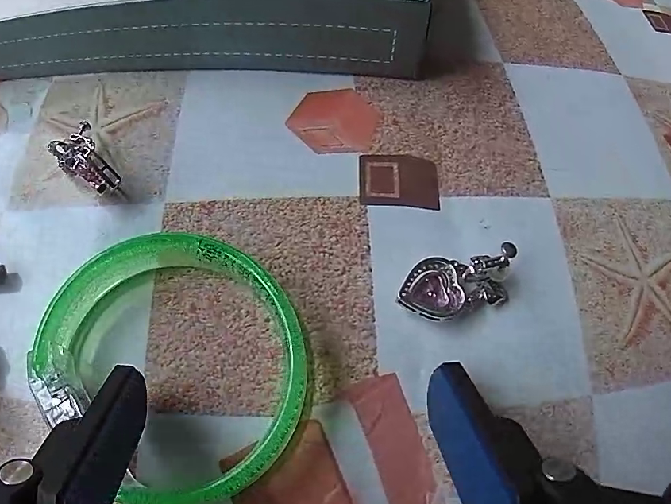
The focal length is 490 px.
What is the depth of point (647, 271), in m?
0.130
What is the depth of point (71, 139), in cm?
15.7
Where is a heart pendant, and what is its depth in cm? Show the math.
Pixel: (448, 290)
Endpoints: (453, 258), (465, 313)
Size in pixels = sqrt((465 - 453)^2 + (313 - 258)^2) = 56 px
Real size: about 1.6 cm
Distance = focal length * real size / size in pixels = 490 * 1.6 / 56 = 14.0 cm
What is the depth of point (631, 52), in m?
0.178
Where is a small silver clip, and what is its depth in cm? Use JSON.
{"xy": [86, 163], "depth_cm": 14.6}
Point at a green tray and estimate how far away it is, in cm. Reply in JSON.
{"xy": [156, 47], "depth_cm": 17.0}
